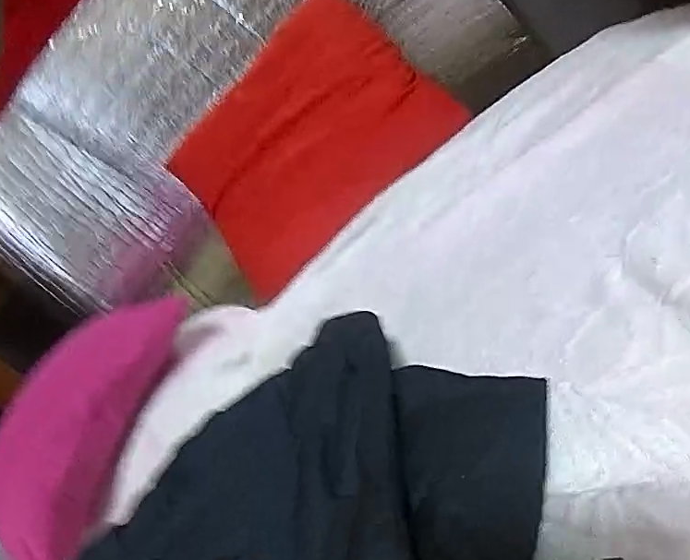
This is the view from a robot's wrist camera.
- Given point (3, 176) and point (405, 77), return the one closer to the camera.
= point (405, 77)
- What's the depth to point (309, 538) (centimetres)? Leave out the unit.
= 22.3
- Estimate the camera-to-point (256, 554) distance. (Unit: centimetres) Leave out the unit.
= 24.7
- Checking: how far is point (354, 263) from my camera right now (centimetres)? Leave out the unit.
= 59.1
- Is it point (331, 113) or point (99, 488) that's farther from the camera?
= point (331, 113)
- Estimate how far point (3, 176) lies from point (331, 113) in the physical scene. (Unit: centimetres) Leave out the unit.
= 64.2
